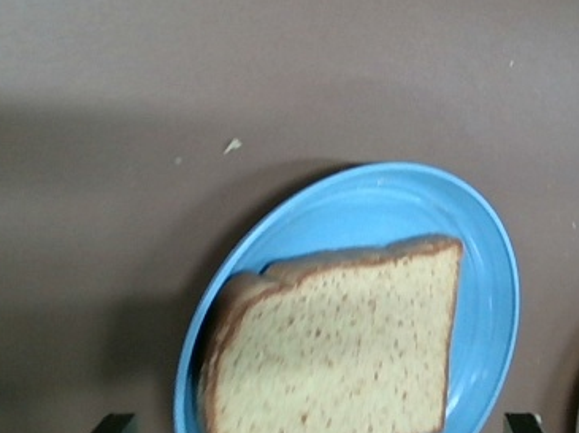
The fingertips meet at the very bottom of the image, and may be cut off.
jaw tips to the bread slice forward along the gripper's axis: 13.3 centimeters
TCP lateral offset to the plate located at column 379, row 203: right by 1.9 centimeters
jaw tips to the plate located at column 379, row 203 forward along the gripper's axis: 15.4 centimeters
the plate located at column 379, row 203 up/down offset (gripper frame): up by 4.4 centimeters
